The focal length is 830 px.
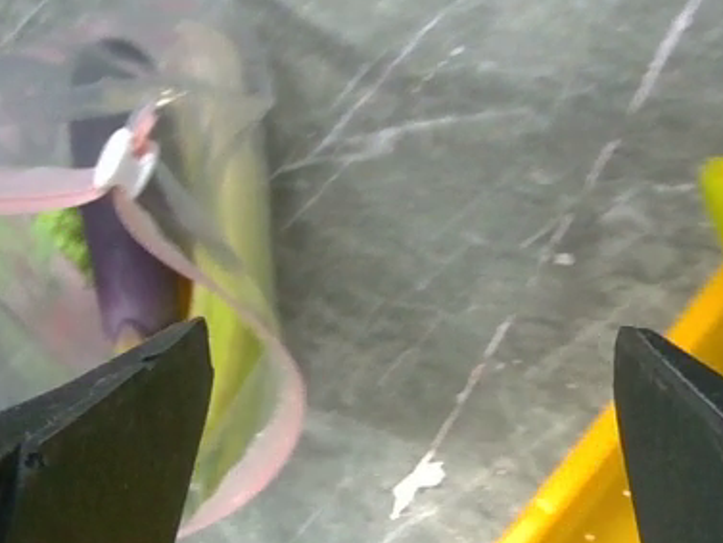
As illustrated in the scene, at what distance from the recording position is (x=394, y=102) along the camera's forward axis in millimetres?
452

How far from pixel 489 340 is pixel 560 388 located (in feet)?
0.14

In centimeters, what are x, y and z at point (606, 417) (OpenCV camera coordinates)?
(9.6, 5.7, 32.0)

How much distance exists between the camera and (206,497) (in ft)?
0.97

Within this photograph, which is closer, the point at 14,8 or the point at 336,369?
the point at 336,369

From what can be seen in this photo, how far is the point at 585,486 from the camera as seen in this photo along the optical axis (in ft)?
1.07

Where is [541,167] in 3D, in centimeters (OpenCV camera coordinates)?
(9.1, -5.2, 40.8)

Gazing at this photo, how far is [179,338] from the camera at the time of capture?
0.14 m

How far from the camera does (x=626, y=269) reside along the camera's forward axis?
0.38 metres

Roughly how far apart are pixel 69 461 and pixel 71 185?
13.6cm

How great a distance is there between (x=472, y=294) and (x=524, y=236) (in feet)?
0.13

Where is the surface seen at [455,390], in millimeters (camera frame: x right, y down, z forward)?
(48, 59, 415)

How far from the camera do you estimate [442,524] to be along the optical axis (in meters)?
0.41

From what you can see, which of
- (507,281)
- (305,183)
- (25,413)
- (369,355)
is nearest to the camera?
(25,413)

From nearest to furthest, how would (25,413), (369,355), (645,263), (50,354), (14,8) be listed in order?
(25,413) → (645,263) → (369,355) → (50,354) → (14,8)

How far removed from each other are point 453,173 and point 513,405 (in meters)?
0.12

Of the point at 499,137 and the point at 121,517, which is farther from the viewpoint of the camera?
the point at 499,137

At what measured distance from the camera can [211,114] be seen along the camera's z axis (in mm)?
456

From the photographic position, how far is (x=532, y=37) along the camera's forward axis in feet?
1.37

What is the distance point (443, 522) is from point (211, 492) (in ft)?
0.50

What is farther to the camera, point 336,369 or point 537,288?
point 336,369

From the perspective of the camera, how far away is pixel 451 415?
16.31 inches
